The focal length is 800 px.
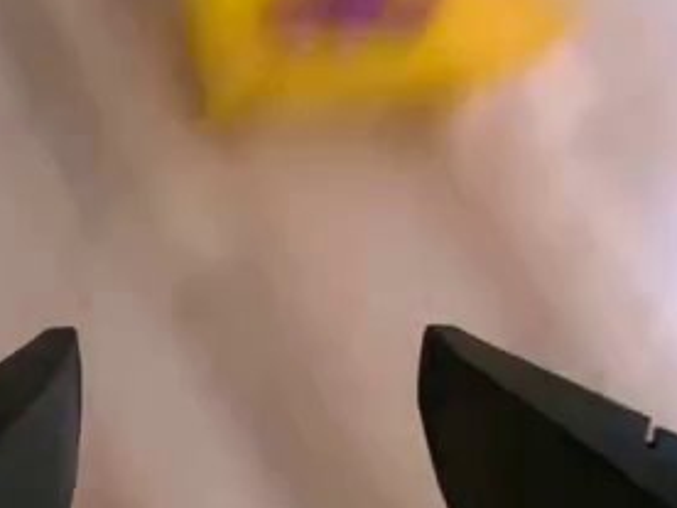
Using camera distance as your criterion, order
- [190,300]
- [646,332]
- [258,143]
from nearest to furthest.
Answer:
[190,300] → [258,143] → [646,332]

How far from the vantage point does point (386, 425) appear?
32.2 centimetres

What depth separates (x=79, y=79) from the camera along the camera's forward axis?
12.82 inches

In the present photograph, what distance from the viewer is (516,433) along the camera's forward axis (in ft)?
0.277

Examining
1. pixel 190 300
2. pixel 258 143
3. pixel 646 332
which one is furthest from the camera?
pixel 646 332

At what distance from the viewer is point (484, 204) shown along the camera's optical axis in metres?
0.372

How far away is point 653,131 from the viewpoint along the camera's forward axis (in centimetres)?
41.8

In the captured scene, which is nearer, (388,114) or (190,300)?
(190,300)

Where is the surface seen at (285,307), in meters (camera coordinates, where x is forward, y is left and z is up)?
(0.323, 0.023, -0.022)

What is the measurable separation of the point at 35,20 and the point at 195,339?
157 mm

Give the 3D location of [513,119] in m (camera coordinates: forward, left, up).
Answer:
(0.393, -0.080, 0.064)

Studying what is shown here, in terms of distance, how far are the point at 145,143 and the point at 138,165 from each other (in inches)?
0.43

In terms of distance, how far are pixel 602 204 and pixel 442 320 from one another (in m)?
0.103

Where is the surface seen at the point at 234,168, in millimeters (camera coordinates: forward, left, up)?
(336, 45, 37)

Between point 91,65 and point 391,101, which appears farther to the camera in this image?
point 391,101

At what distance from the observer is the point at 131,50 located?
33.8cm

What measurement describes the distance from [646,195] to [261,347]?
0.204 meters

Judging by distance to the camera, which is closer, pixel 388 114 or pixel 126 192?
pixel 126 192

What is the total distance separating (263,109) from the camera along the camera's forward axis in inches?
13.74

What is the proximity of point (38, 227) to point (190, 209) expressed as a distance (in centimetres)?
6.2

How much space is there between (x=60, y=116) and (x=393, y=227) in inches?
5.91

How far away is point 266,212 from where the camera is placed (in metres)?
0.335

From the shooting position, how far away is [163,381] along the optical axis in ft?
0.974
